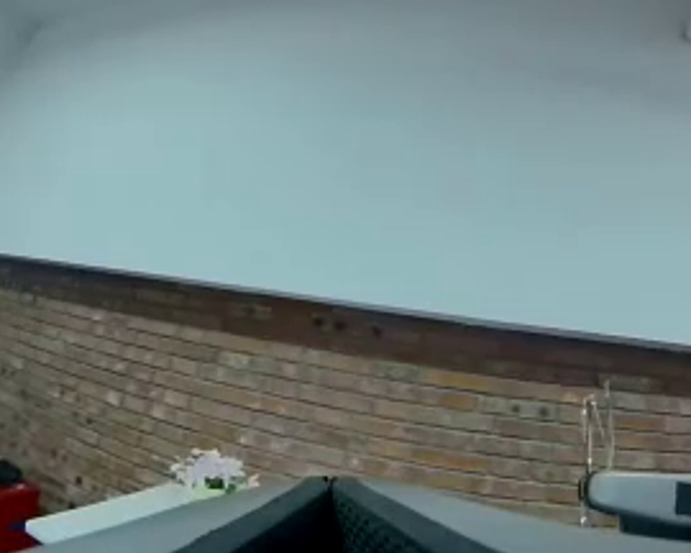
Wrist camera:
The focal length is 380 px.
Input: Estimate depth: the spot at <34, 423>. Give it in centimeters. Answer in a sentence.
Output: In camera coordinates, the spot at <34, 423> has a depth of 125.0 cm.
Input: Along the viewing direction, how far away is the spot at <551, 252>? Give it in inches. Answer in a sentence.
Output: Relative to the camera, the spot at <551, 252> sits at a depth of 41.0 in.
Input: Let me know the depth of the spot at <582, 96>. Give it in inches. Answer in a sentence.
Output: Relative to the camera, the spot at <582, 96> sits at a depth of 46.2 in.
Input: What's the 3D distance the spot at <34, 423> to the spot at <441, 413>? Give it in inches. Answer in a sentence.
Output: A string stretched from the spot at <34, 423> to the spot at <441, 413> would measure 62.4 in.
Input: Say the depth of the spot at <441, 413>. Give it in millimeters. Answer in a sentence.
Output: The spot at <441, 413> sits 1087 mm from the camera.
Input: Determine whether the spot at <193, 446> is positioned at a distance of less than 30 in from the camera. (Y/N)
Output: N
